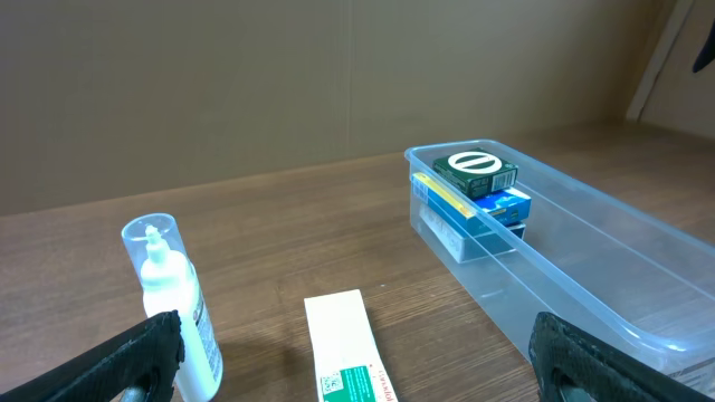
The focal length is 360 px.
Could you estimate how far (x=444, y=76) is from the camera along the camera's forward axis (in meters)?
0.66

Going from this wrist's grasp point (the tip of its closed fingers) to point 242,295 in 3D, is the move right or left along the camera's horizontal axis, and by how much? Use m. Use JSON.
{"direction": "left", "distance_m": 0.114}

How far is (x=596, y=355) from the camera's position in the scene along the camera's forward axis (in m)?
0.07

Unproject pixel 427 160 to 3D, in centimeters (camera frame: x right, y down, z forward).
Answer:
(8.3, -5.1, 44.0)

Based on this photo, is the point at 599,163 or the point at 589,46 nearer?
the point at 599,163

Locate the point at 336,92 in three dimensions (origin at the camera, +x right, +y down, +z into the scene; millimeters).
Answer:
(-37, -182, 599)

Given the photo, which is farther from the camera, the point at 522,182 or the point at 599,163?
the point at 599,163

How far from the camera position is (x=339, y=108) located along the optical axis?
61.5 centimetres

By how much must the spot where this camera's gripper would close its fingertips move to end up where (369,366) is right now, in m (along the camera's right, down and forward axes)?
(0.008, 0.082, 0.158)

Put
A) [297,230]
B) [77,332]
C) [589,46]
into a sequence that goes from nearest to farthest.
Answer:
[77,332] < [297,230] < [589,46]

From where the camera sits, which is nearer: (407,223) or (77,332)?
(77,332)

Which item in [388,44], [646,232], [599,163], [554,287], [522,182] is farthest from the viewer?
[599,163]

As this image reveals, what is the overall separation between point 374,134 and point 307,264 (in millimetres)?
335

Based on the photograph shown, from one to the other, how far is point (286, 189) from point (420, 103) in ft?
0.98

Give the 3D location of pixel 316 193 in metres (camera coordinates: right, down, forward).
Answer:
(-0.064, -0.013, 0.553)

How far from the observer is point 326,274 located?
15.29 inches

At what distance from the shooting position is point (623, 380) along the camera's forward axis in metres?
0.06

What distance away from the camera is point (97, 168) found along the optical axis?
1.681ft

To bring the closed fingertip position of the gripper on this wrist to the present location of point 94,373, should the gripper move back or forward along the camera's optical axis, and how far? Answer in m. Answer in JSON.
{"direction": "back", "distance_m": 0.030}

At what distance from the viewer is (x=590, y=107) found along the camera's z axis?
0.86 meters

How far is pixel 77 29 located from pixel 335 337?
1.558ft

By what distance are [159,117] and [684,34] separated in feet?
3.53

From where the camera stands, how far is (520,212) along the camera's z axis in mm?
378

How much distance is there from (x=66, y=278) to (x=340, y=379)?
1.088ft

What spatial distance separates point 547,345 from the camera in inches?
3.39

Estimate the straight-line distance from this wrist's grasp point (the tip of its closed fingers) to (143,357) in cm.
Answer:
4.9

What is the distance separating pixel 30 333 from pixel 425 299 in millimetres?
357
